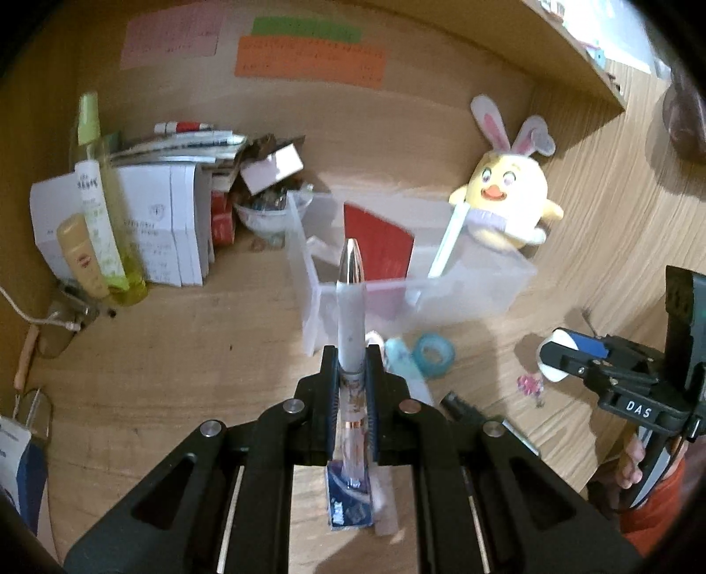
**Question:** Estimate the distance that separates the white pen at [351, 305] and the spot at pixel [222, 431]. A rough figure will do.
**Answer:** 6 cm

**Question:** The pink sticker at [532, 387] and the red booklet at [380, 243]: distance? A rough figure will do.
**Answer:** 22 cm

**Question:** What is the distance between the camera and the spot at pixel [333, 330]? A rough figure will do.
**Answer:** 22 cm

**Question:** Which has the larger distance to the camera, the white pen at [351, 305] or the red booklet at [380, 243]?
**Answer:** the red booklet

**Question:** distance from camera to the spot at pixel [222, 431]? A rough figure will do.
**Answer:** 6 cm

**Question:** Give the depth of the pink sticker at [532, 387] relative to the camera. A rough figure will do.
**Answer:** 23 cm

**Question:** Which is closest to the camera between the spot at pixel [416, 145] and the spot at pixel [371, 54]?
**Answer:** the spot at pixel [371, 54]

**Question:** camera to the spot at pixel [430, 238] distance pls
A rough figure will do.
**Answer:** 39 cm

